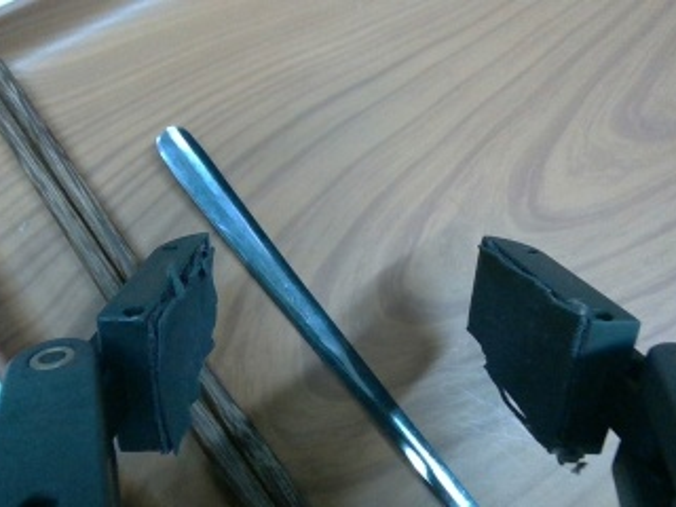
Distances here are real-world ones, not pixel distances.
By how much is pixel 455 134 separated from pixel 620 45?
2.68 inches

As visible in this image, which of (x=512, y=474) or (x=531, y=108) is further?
(x=531, y=108)

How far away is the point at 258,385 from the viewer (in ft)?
0.349

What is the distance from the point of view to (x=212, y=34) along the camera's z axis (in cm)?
13.0

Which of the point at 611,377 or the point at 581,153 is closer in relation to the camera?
the point at 611,377

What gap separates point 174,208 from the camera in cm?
11.5

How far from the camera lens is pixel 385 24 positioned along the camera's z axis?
0.141 m

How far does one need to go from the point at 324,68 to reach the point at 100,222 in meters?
0.075

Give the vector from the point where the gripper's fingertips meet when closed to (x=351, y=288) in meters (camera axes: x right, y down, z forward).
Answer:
(0.003, 0.001, 0.003)

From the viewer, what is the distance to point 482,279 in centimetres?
9.4

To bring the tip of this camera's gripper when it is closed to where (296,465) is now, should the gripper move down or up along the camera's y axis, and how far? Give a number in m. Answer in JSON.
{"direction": "down", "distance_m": 0.041}

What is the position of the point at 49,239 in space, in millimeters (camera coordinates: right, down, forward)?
(-71, -3, 107)

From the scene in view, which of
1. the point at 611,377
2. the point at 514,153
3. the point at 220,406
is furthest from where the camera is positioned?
the point at 514,153

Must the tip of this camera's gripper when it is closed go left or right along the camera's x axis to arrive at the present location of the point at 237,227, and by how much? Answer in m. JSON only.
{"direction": "left", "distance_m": 0.026}

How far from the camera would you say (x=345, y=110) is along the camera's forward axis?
130 mm

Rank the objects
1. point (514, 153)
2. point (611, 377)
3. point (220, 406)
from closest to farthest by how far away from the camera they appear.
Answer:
1. point (611, 377)
2. point (220, 406)
3. point (514, 153)

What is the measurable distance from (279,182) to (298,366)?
4.8 centimetres

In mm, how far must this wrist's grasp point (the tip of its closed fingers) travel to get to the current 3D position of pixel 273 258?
18

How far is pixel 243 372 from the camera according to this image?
0.107 m

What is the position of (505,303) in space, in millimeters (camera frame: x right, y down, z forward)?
(31, 9, 87)

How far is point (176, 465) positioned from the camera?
0.098 metres

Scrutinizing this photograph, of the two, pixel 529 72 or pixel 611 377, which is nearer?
pixel 611 377

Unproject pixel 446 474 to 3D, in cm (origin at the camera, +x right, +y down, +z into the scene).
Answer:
(2.5, 5.1, 10.8)

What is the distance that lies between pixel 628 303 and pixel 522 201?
0.039 meters

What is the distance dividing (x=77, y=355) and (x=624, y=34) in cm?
18.0

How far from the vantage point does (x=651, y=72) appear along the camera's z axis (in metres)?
0.152

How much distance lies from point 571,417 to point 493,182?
74 mm
